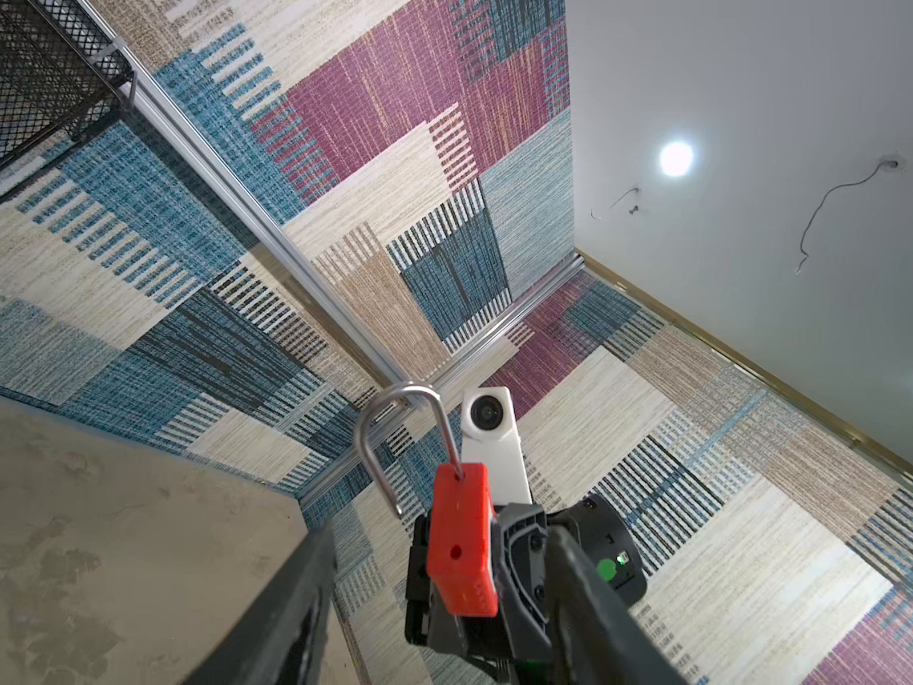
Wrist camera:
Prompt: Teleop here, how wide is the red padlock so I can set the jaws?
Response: 0.9 inches

